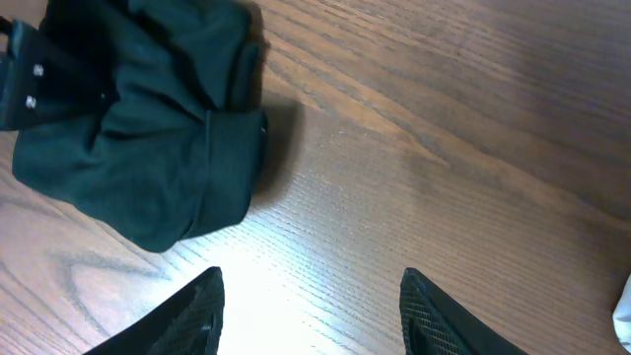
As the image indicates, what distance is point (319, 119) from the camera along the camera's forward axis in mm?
261

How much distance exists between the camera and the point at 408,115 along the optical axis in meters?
0.251

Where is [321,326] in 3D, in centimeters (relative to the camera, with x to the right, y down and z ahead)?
(0.7, 11.8, 24.9)

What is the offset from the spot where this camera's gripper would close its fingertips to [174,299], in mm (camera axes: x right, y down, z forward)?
(-32, -7, -22)

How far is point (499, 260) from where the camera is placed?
0.234 metres

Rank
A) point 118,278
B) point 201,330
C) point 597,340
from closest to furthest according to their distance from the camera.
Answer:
1. point 201,330
2. point 597,340
3. point 118,278

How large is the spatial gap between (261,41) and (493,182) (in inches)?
8.58

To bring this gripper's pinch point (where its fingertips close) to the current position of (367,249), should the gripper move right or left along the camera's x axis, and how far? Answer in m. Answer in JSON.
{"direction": "right", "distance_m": 0.043}

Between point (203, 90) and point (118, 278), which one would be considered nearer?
point (203, 90)

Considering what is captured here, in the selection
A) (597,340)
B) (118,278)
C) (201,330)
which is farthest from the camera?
(118,278)

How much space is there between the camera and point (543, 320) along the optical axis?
0.745ft

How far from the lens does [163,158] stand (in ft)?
0.802

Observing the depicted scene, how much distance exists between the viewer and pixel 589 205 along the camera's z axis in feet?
0.748

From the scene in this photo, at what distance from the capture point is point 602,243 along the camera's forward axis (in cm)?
22.5

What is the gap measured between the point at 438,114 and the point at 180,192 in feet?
0.676

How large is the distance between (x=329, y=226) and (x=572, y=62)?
219mm

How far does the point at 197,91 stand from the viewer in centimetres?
25.5

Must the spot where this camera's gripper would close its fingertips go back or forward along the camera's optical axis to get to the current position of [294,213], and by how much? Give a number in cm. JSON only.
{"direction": "forward", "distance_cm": 16.4}

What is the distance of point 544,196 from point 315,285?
183 mm

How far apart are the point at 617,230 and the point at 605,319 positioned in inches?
2.46

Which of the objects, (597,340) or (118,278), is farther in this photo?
(118,278)

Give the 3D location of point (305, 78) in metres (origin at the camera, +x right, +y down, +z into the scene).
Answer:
(-0.006, -0.081, 0.265)

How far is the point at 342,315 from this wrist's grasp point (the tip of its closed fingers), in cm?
17.1

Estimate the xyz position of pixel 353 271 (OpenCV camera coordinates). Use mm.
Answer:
(32, 74, 249)

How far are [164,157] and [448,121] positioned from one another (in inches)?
8.67

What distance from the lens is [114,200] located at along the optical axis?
24.4 centimetres

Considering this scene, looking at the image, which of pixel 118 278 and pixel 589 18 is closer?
pixel 589 18
